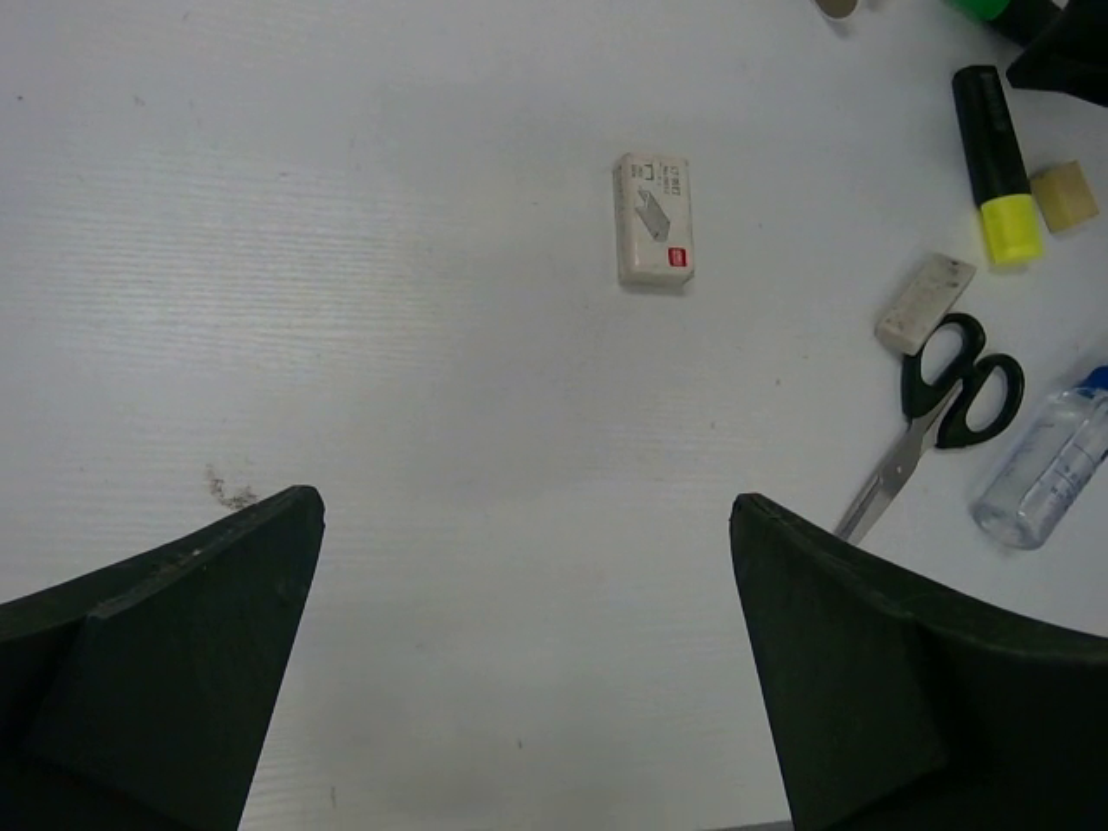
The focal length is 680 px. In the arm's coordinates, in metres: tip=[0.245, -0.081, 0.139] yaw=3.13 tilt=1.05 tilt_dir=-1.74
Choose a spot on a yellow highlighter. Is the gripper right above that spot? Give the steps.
Yellow highlighter: pixel (998, 173)
Where the gripper would land: (451, 512)
Gap right in the image ≈ 0.267 m
Gap up in the image ≈ 0.171 m
Image right, in the arm's axes = (cos(yaw), sin(yaw)) = (cos(3.13), sin(3.13)) = (-1.000, 0.012)
Image up, in the arm's axes = (-sin(yaw), cos(yaw)) = (-0.012, -1.000)
Move = gap right × image right + gap up × image up = 0.267 × (-1.000, 0.012) + 0.171 × (-0.012, -1.000) = (-0.269, -0.168) m
Goal = tip + move = (0.245, -0.081) + (-0.269, -0.168) = (-0.024, -0.249) m
Distance to move = √((-0.269)² + (-0.168)²) = 0.317 m
Lined up (within 0.02 m)? 0.317 ≥ 0.02, so no
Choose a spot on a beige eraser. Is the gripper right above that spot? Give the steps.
Beige eraser: pixel (1063, 194)
Where the gripper would land: (451, 512)
Gap right in the image ≈ 0.312 m
Gap up in the image ≈ 0.168 m
Image right, in the arm's axes = (cos(yaw), sin(yaw)) = (cos(3.13), sin(3.13)) = (-1.000, 0.012)
Image up, in the arm's axes = (-sin(yaw), cos(yaw)) = (-0.012, -1.000)
Move = gap right × image right + gap up × image up = 0.312 × (-1.000, 0.012) + 0.168 × (-0.012, -1.000) = (-0.314, -0.164) m
Goal = tip + move = (0.245, -0.081) + (-0.314, -0.164) = (-0.069, -0.245) m
Distance to move = √((-0.314)² + (-0.164)²) = 0.354 m
Lined up (within 0.02 m)? 0.354 ≥ 0.02, so no
